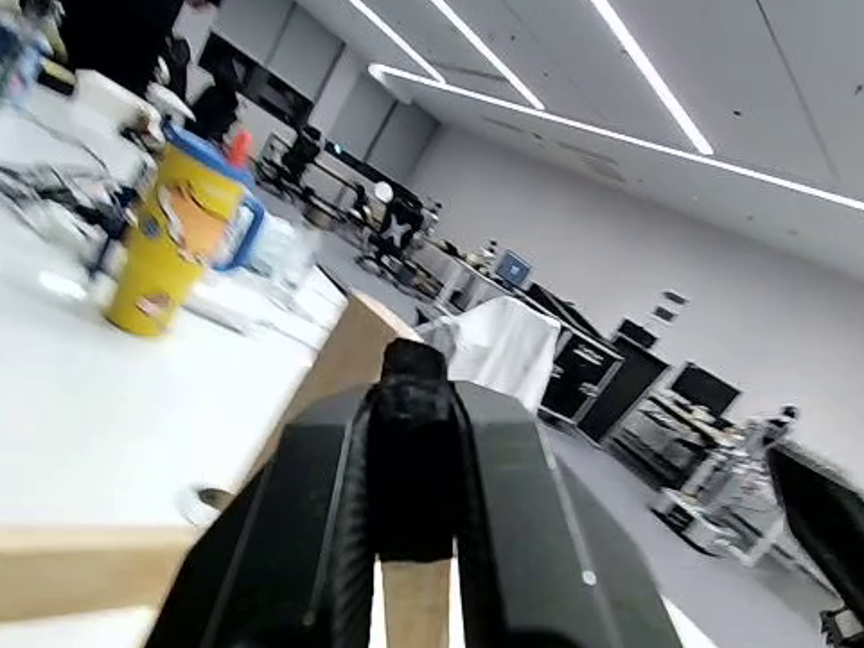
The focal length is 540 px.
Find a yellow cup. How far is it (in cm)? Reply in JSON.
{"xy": [198, 196], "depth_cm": 54.3}
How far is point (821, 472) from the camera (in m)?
0.183
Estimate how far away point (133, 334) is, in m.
0.586
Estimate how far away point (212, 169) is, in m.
0.540
